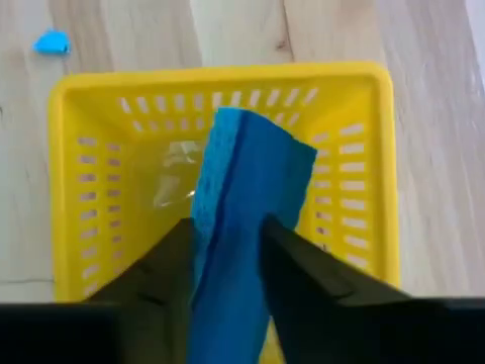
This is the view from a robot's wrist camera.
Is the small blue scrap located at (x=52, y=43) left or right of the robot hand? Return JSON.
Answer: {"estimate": "left"}
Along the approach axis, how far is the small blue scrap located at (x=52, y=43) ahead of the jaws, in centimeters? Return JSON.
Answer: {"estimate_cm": 8.6}
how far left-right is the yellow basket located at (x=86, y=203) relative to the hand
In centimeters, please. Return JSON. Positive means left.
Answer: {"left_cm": 5.6}
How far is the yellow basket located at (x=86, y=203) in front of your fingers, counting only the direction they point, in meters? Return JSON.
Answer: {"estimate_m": 0.022}
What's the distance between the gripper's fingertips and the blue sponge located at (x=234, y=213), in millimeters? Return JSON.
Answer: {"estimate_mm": 15}
